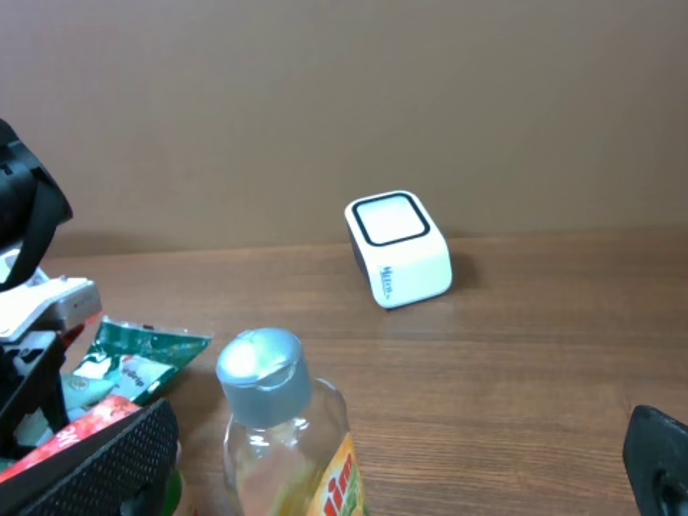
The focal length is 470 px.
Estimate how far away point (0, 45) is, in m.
0.622
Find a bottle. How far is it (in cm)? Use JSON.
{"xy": [293, 473], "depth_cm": 17.5}
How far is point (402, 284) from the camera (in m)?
0.487
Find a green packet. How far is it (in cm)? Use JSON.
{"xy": [139, 353], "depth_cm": 39.2}
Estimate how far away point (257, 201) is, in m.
0.667
